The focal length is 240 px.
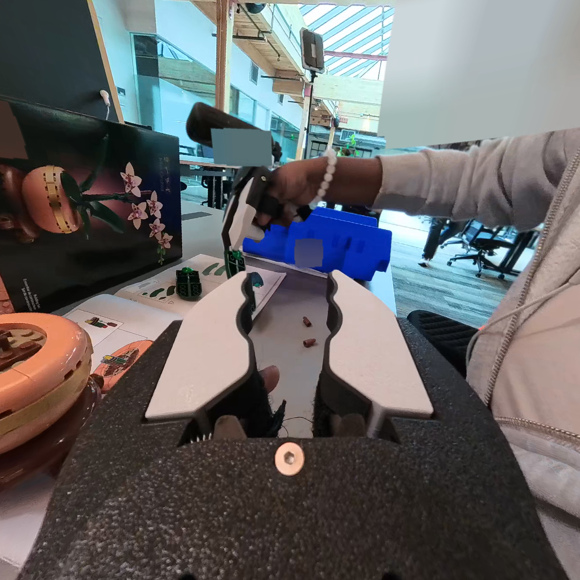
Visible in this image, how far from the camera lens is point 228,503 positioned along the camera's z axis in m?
0.044

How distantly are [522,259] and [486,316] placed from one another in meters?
2.525

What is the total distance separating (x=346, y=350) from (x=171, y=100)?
599.1cm

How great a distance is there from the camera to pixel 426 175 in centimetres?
32.8

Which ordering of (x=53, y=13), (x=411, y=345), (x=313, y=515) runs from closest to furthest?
1. (x=313, y=515)
2. (x=411, y=345)
3. (x=53, y=13)

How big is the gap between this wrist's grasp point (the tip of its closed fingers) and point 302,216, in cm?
24.1

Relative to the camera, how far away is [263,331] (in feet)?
0.952

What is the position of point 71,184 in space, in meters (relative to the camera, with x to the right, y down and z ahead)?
(-0.217, -0.105, 0.242)

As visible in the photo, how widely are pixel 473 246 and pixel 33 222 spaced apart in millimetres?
4060

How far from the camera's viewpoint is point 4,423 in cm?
10.4

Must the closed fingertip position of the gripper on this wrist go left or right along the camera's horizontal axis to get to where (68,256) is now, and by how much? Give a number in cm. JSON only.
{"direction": "left", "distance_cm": 23.5}

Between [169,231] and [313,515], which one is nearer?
[313,515]

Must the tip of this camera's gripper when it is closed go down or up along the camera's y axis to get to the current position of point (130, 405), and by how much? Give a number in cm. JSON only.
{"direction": "down", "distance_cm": 3.9}

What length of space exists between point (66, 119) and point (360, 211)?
1.772 m

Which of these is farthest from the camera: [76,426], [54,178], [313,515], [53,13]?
[53,13]

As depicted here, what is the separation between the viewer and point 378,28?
4.553m

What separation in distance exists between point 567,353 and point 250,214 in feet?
0.952

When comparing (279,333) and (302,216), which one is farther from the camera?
(302,216)

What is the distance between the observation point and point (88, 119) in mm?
241

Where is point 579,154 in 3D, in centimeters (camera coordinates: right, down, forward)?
(23.7, -11.1, 19.9)

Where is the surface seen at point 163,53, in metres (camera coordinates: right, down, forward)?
(-2.174, -4.060, 4.185)

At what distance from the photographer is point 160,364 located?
7.5 cm

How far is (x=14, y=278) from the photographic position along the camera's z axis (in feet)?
0.720

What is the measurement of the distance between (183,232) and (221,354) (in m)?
0.572

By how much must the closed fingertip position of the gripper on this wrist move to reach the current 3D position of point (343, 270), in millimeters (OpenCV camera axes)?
(101, -28, 319)

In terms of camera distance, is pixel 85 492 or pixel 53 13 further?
pixel 53 13

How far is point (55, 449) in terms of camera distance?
0.427 ft
